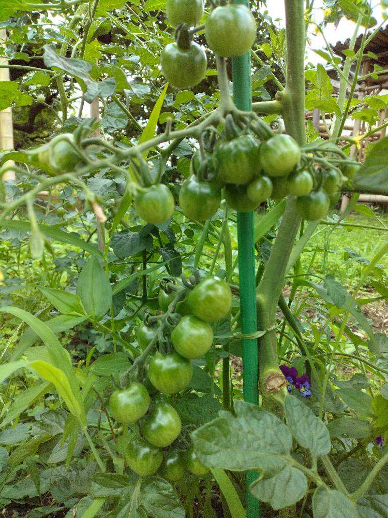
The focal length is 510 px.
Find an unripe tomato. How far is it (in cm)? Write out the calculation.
Pixel: (230, 30)
Endpoints: (220, 55), (241, 4)
Apparent size = √((241 − 220)² + (55 − 4)²) = 55 px
True size ≈ 2.7 cm
Distance from the camera = focal length × true size / apparent size = 510 × 2.7 / 55 = 25.0 cm
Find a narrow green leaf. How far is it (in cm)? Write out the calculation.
Pixel: (307, 427)
Endpoints: (285, 398), (326, 454)
Apparent size = √((326 − 285)² + (454 − 398)²) = 69 px
True size ≈ 3.9 cm
Distance from the camera = focal length × true size / apparent size = 510 × 3.9 / 69 = 28.8 cm
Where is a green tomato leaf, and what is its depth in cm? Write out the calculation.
Pixel: (243, 440)
Endpoints: (194, 443), (291, 437)
Apparent size = √((291 − 194)² + (443 − 437)²) = 97 px
True size ≈ 5.3 cm
Distance from the camera = focal length × true size / apparent size = 510 × 5.3 / 97 = 27.9 cm
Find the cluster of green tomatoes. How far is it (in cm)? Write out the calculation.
Pixel: (168, 381)
Endpoints: (140, 474), (200, 280)
Apparent size = √((200 − 140)² + (474 − 280)²) = 203 px
True size ≈ 11.6 cm
Distance from the camera = focal length × true size / apparent size = 510 × 11.6 / 203 = 29.1 cm
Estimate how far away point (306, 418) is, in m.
0.292
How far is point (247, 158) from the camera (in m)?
0.254
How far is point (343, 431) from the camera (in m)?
0.342
